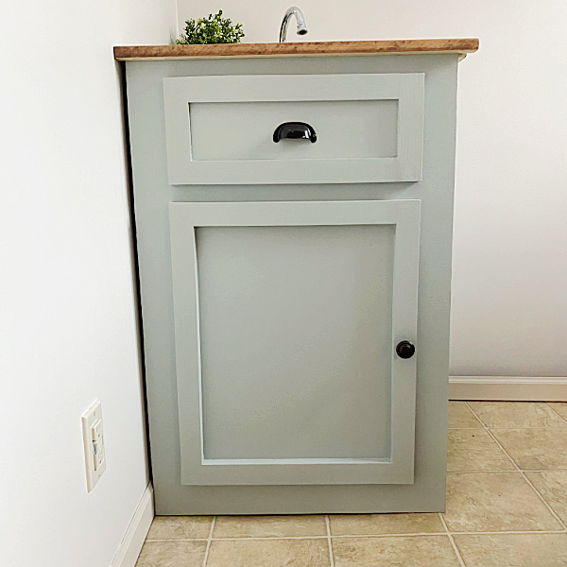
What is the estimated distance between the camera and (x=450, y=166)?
1.22 metres

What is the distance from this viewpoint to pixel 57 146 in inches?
34.3

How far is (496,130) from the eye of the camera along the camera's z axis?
1865 mm

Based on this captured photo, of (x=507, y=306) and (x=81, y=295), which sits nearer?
(x=81, y=295)

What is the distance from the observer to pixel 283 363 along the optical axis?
130 centimetres

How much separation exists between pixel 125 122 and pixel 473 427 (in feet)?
4.23

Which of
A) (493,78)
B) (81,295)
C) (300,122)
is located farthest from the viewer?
(493,78)

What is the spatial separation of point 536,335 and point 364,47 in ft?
4.01

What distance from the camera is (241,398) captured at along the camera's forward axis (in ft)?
4.30

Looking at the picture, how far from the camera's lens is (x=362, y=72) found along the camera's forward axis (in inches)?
47.3

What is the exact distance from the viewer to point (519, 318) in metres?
1.99

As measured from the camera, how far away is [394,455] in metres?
1.32

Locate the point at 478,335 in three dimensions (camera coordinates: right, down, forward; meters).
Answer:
(0.63, 0.17, 2.01)

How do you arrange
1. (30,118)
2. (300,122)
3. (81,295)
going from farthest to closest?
(300,122), (81,295), (30,118)

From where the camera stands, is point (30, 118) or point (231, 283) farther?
point (231, 283)

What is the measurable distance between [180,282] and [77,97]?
1.40 ft

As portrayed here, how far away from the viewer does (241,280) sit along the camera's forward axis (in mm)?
1270

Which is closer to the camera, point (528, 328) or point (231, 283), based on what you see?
point (231, 283)

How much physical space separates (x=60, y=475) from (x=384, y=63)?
911mm

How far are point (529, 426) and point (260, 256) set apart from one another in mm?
1070

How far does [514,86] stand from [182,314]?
1.23 metres

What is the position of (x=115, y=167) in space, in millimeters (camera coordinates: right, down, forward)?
(-312, -215, 1165)

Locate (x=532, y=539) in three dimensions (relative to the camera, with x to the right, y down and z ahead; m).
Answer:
(0.51, 0.52, 1.28)
